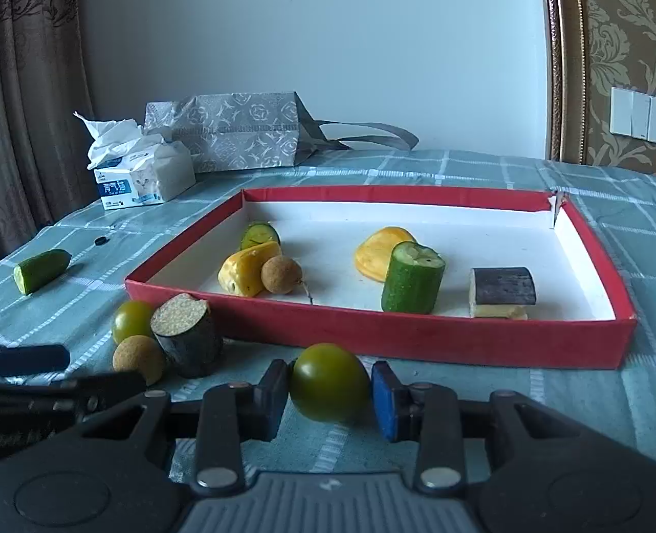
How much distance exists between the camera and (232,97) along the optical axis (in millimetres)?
542

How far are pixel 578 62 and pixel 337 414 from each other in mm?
716

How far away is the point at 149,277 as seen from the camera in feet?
0.853

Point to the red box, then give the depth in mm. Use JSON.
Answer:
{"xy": [373, 338], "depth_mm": 191}

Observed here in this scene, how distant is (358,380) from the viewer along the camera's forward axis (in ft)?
0.446

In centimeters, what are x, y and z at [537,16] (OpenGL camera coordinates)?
(40.7, 49.2, -54.2)

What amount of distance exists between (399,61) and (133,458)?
80.8cm

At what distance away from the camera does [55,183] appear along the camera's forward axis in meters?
0.856

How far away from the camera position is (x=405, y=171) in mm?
512

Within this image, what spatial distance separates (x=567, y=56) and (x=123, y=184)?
76.8 centimetres

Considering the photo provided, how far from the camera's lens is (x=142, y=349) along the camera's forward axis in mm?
188

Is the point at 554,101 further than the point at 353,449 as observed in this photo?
Yes

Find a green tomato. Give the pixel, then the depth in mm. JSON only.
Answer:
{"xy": [330, 382], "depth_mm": 132}

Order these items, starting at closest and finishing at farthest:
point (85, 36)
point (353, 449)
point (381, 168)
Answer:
point (353, 449)
point (381, 168)
point (85, 36)

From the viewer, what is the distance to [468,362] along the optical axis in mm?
184

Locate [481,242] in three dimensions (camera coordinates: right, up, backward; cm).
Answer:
(12.8, 2.0, -30.1)

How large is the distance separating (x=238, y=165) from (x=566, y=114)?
581 millimetres

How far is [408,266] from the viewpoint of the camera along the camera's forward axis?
0.715ft

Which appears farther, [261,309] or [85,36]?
[85,36]
